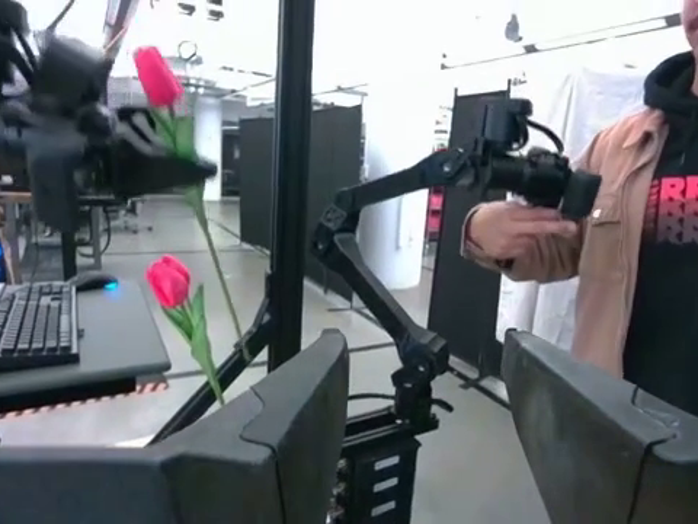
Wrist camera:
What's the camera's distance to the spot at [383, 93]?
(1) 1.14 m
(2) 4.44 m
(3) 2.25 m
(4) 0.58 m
(2)
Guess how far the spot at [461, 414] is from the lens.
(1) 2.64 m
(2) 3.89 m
(1)
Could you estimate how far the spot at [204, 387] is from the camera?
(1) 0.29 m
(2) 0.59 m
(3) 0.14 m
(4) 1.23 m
(2)
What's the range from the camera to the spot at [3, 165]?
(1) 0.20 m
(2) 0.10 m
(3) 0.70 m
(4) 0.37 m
(4)
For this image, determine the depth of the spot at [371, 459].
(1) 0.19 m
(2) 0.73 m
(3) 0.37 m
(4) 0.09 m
(2)
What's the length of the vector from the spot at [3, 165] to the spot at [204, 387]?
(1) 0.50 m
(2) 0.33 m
(2)
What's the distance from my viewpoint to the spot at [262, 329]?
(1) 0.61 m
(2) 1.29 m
(1)
